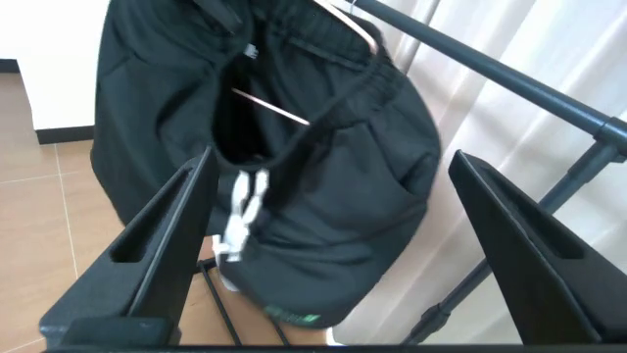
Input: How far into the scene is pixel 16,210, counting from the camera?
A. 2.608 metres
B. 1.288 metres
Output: B.
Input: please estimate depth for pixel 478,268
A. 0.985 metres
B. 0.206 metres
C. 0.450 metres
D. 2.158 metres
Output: C.
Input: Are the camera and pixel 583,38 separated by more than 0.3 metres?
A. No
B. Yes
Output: B.
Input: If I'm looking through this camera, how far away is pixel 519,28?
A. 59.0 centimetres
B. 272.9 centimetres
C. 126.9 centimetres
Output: A.
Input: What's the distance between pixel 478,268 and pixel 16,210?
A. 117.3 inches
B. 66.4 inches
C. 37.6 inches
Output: B.
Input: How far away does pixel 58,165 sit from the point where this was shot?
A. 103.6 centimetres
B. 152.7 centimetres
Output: B.
